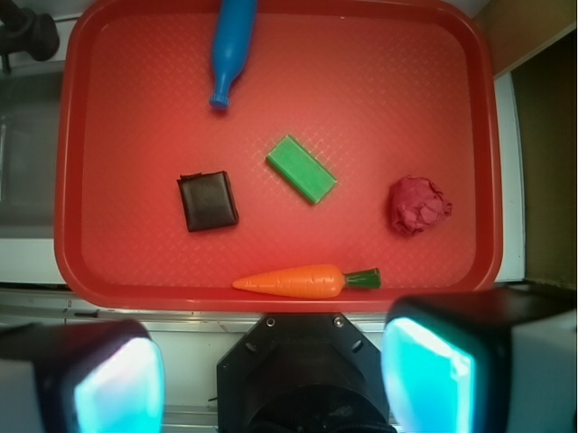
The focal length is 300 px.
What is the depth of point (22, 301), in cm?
25.9
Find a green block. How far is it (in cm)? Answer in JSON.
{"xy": [301, 170], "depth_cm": 25.7}
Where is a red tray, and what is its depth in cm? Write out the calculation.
Position in the image: (126, 107)
Endpoints: (58, 156), (498, 156)
Size in pixels = 498 - 58 = 440 px
Physical size ≈ 39.6 cm
Distance = focal length * physical size / size in pixels = 300 * 39.6 / 440 = 27.0 cm
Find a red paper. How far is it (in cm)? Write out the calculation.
Position in the image: (419, 205)
Endpoints: (389, 220), (437, 188)
Size in pixels = sqrt((437 - 389)^2 + (220 - 188)^2) = 58 px
Physical size ≈ 4.6 cm
Distance = focal length * physical size / size in pixels = 300 * 4.6 / 58 = 23.8 cm
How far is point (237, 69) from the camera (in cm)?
25.4
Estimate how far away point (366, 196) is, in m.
0.269
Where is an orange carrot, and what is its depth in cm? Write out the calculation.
Position in the image: (302, 281)
Endpoints: (234, 282), (382, 282)
Size in pixels = 382 - 234 = 148 px
Physical size ≈ 12.4 cm
Distance = focal length * physical size / size in pixels = 300 * 12.4 / 148 = 25.1 cm
